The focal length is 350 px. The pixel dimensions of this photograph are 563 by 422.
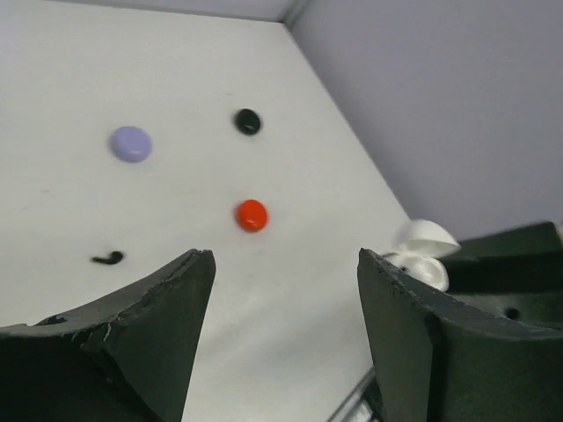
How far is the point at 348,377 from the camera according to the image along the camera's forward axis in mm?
497

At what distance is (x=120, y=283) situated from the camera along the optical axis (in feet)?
1.258

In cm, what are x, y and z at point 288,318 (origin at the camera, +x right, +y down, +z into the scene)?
(1.0, 14.6, 48.4)

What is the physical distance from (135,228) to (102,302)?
35.8 centimetres

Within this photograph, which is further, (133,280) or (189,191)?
(189,191)

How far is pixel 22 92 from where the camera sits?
0.413 metres

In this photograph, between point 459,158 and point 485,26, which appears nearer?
point 485,26

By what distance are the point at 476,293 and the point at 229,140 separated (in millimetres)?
438

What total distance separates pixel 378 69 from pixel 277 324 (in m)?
0.589

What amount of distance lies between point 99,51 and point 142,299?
1.770ft

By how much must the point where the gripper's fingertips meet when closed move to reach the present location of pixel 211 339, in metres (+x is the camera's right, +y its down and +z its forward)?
(-0.084, 0.132, 0.263)

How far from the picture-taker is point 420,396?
0.078 m

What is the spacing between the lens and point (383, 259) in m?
0.126

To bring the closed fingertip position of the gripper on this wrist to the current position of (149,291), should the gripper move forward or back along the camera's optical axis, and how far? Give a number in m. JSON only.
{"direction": "back", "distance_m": 0.055}

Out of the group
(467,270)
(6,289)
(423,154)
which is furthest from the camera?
(423,154)

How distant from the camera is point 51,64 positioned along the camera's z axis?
44.9cm

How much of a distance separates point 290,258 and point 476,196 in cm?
42.9

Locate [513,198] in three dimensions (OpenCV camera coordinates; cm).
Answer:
(44.3, -3.1, 65.4)

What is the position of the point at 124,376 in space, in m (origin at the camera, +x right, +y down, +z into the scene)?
(-0.034, 0.035, 0.073)

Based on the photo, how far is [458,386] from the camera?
0.062 metres

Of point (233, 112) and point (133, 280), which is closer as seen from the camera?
point (133, 280)

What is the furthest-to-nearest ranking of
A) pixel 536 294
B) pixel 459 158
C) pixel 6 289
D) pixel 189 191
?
pixel 459 158
pixel 189 191
pixel 6 289
pixel 536 294

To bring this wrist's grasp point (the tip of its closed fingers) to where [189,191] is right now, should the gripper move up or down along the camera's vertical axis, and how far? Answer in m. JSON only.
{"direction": "up", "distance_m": 0.051}

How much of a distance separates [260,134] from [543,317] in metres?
0.497

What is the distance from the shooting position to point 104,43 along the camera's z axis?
1.676 feet

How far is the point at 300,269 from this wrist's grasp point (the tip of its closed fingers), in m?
0.391

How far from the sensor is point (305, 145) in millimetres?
672
